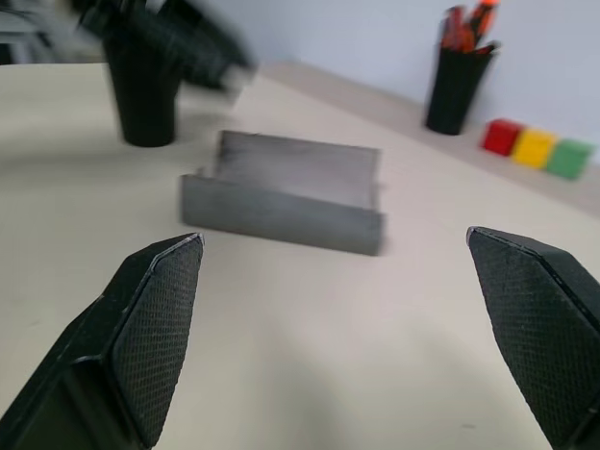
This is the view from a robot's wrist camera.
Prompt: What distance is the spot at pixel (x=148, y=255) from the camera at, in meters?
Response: 0.076m

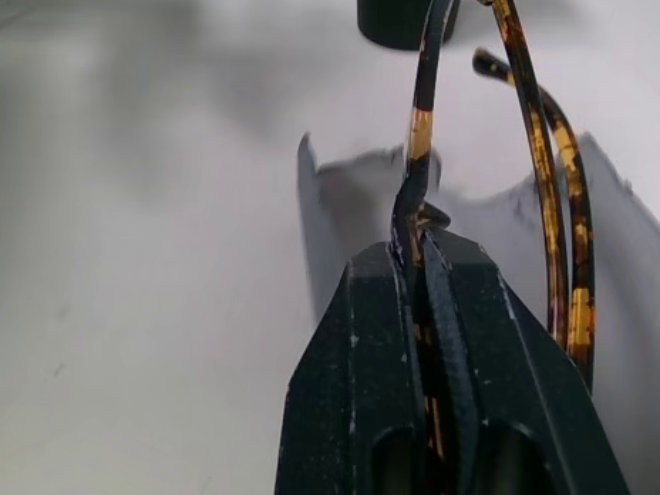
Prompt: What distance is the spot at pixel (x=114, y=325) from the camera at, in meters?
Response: 0.199m

